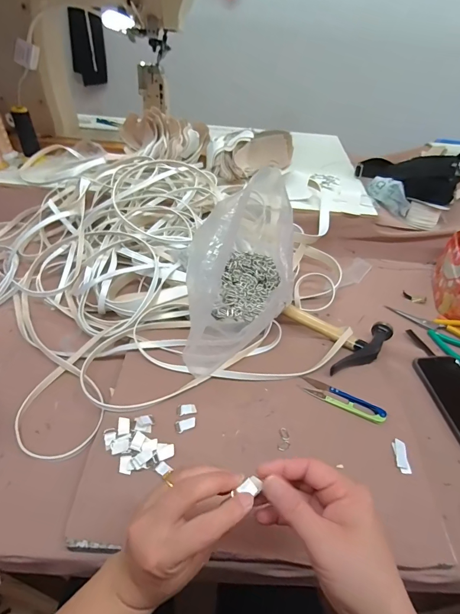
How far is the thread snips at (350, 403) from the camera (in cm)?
48.0
